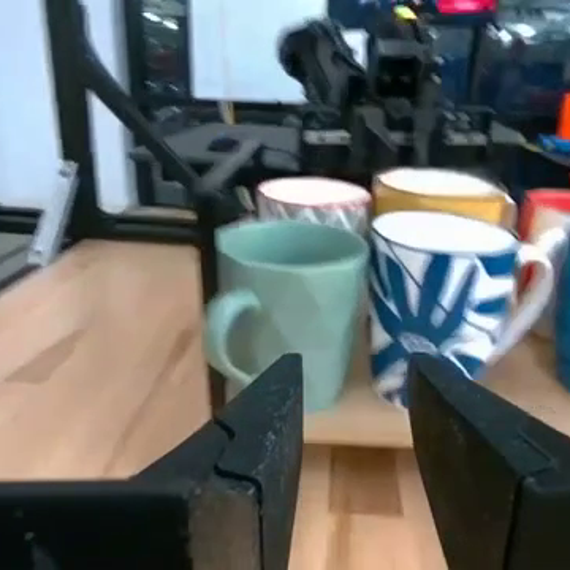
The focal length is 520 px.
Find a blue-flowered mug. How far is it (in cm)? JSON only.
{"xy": [448, 260], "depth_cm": 26.1}
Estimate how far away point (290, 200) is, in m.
0.353
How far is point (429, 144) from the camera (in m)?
0.471
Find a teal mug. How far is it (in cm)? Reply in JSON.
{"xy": [282, 309], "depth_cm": 26.3}
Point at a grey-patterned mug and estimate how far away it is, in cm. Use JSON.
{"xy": [307, 198], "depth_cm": 36.2}
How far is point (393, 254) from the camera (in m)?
0.273
